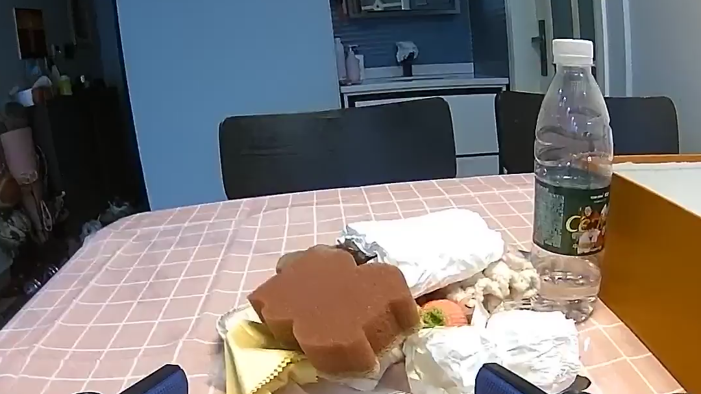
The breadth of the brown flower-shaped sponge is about 3 inches.
